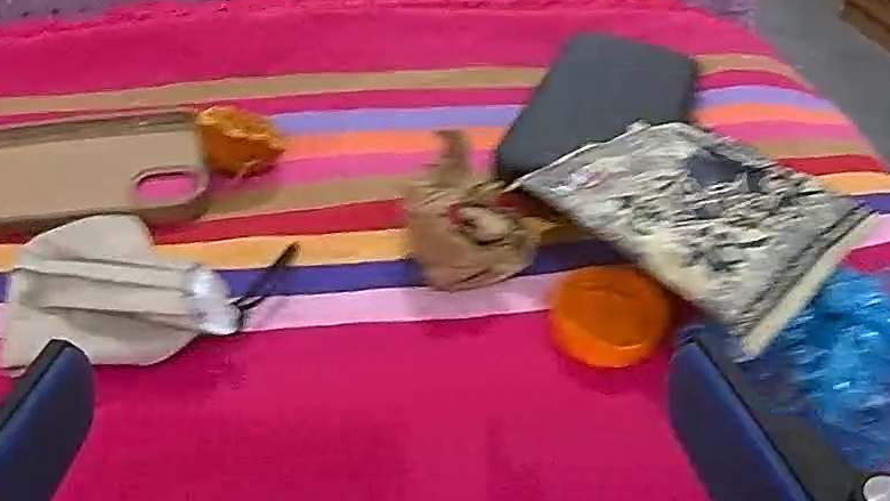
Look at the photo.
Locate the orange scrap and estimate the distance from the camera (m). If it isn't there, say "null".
(241, 138), 0.30 m
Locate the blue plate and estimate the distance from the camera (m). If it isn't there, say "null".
null
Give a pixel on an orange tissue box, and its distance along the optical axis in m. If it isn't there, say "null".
null
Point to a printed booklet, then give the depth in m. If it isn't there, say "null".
(697, 212), 0.23 m
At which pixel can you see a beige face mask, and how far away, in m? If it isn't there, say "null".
(104, 292), 0.22 m
